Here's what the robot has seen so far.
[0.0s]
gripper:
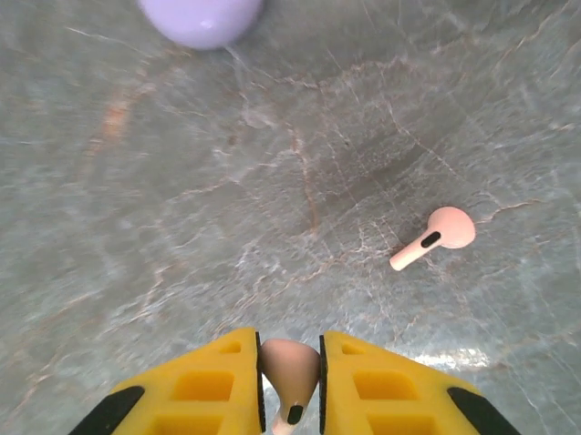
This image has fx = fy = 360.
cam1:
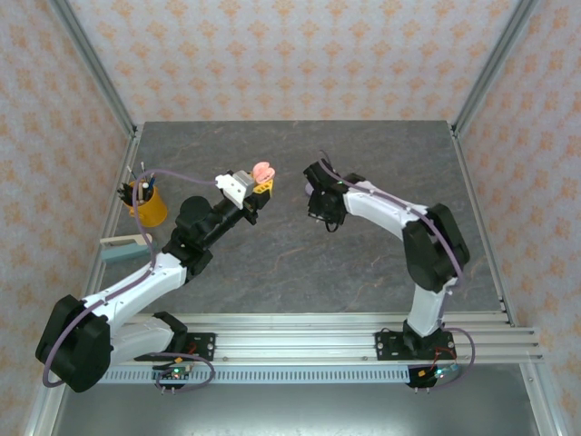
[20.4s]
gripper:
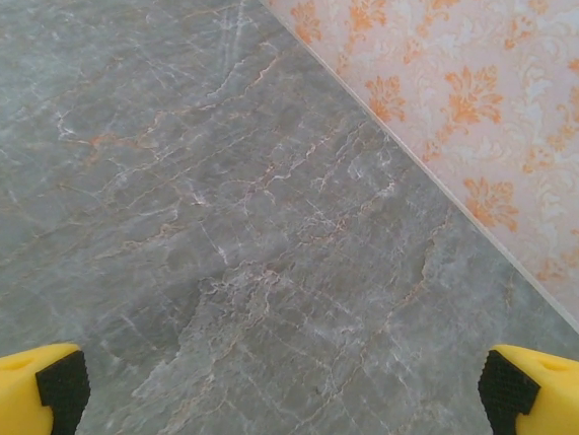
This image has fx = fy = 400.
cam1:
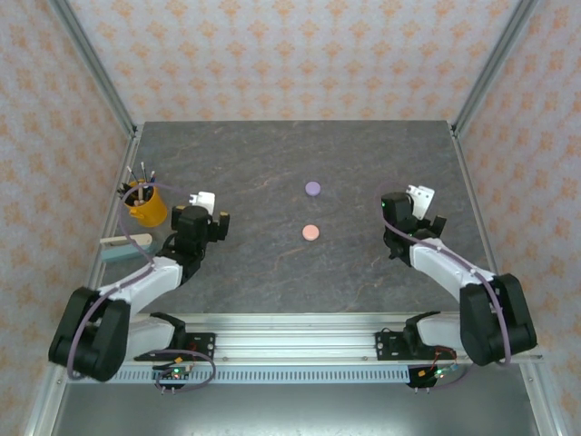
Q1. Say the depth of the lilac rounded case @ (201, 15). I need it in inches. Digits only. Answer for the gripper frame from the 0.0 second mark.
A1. 4.9

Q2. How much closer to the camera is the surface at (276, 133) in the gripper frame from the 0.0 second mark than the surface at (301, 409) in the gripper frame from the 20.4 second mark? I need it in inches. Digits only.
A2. 2.0

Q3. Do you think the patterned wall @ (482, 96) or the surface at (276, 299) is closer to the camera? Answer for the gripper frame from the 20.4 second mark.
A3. surface at (276, 299)

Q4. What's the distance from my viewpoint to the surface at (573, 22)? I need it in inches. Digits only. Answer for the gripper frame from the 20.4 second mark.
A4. 9.9

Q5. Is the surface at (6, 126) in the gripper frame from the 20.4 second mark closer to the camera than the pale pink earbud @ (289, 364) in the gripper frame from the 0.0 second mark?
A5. no

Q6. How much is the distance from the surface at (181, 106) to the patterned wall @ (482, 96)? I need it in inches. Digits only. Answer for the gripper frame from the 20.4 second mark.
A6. 9.3

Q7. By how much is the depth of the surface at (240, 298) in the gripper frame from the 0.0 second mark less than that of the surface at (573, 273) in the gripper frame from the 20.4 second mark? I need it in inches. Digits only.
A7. 5.9

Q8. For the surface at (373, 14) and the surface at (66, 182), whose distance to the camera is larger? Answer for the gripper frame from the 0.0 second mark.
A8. surface at (66, 182)

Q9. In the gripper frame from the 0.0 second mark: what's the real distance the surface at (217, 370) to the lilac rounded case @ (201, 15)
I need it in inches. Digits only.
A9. 4.6

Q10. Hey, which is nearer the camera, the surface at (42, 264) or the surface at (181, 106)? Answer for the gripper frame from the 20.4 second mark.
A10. surface at (42, 264)

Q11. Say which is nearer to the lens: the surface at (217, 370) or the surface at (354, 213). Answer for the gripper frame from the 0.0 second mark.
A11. surface at (217, 370)

